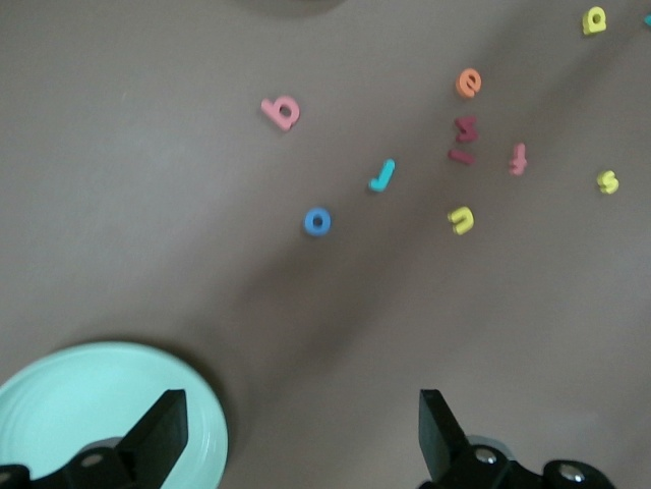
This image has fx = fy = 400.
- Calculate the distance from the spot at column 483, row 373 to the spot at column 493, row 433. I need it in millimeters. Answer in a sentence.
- A straight line from the spot at column 483, row 373 to the spot at column 493, row 433 would be 81 mm long.
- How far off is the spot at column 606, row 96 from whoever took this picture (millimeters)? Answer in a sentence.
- Judging by eye, the spot at column 606, row 96 is 460 mm from the camera.
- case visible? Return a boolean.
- False
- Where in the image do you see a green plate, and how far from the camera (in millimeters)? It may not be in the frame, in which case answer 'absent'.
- column 61, row 408, 337 mm
